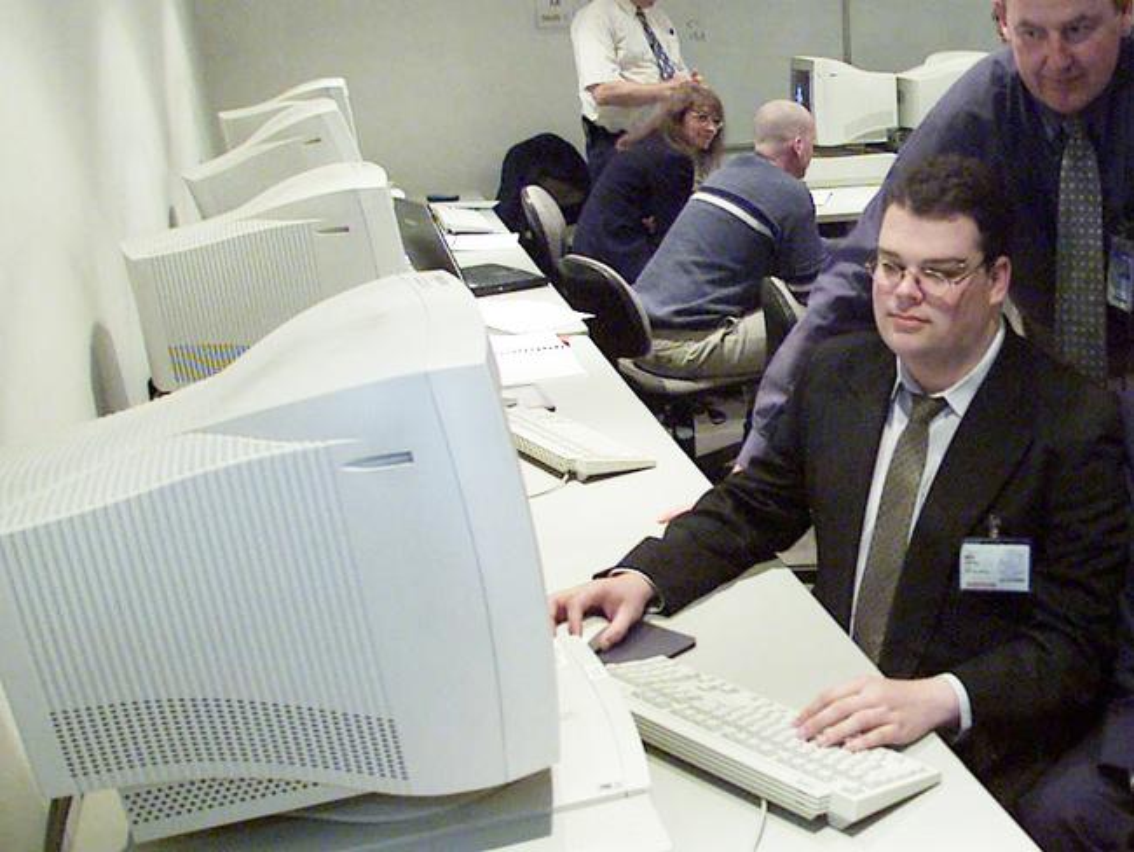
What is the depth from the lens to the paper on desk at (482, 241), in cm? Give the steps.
Edge pixels: (447, 243), (518, 240)
Physical size across the view ≈ 24.8 cm
Apparent size = sqrt((518 - 447)^2 + (243 - 240)^2) = 71 px
Focal length ≈ 1190 px
Distance from the camera = focal length * physical size / apparent size = 1190 * 24.8 / 71 = 415.7 cm
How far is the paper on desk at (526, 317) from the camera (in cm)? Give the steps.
Edge pixels: (481, 314), (586, 317)
Physical size across the view ≈ 26.2 cm
Apparent size = sqrt((586 - 481)^2 + (317 - 314)^2) = 105 px
Distance from the camera = focal length * physical size / apparent size = 1190 * 26.2 / 105 = 296.9 cm
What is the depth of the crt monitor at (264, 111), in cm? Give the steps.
Edge pixels: (217, 117), (353, 108)
Physical size across the view ≈ 34.3 cm
Apparent size = sqrt((353 - 217)^2 + (117 - 108)^2) = 136 px
Distance from the camera = focal length * physical size / apparent size = 1190 * 34.3 / 136 = 300.1 cm
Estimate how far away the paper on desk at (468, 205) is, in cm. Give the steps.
Edge pixels: (438, 204), (495, 206)
Physical size across the view ≈ 24.0 cm
Apparent size = sqrt((495 - 438)^2 + (206 - 204)^2) = 57 px
Distance from the camera = focal length * physical size / apparent size = 1190 * 24.0 / 57 = 501.1 cm
